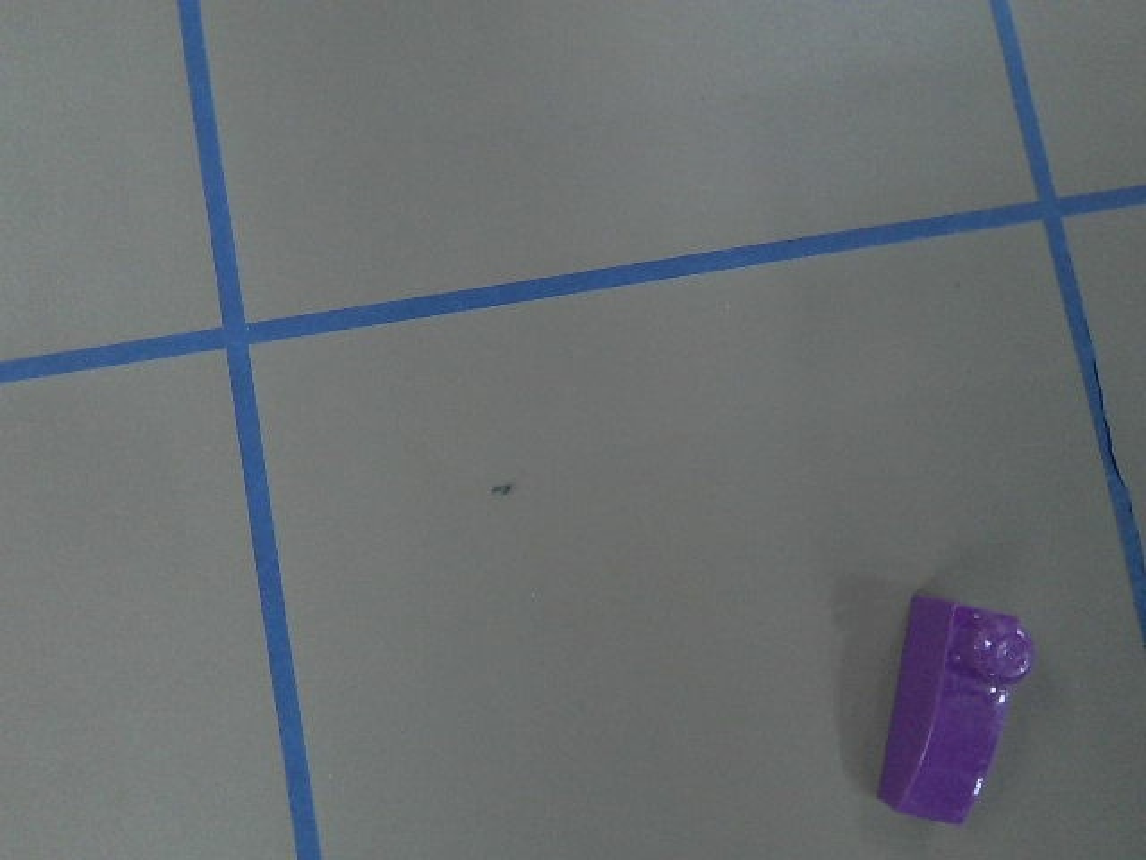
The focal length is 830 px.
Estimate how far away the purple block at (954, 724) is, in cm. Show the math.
True size ≈ 9.2 cm
Edge pixels: (937, 820), (976, 610)
Size in pixels = sqrt((976 - 937)^2 + (820 - 610)^2) = 214 px
Depth = focal length * true size / size in pixels = 830 * 9.2 / 214 = 35.7 cm
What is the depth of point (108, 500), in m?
0.369
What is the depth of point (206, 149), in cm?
38.8
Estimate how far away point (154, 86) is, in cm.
39.0
